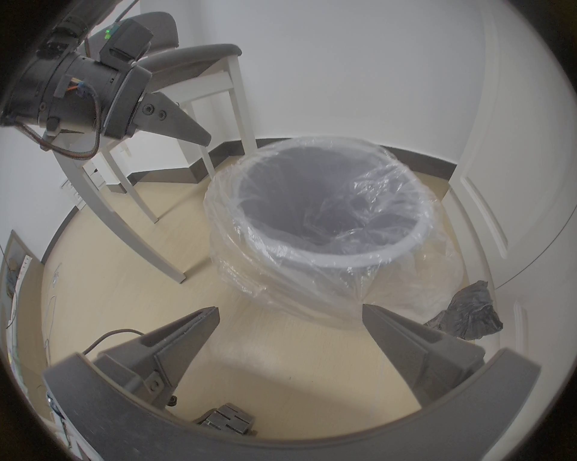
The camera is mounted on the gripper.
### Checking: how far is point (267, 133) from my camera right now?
Maybe 26.9 inches.

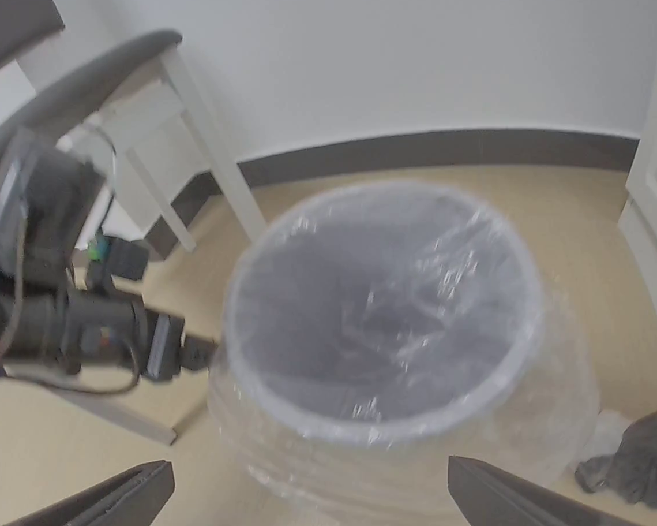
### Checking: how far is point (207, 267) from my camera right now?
Maybe 27.0 inches.

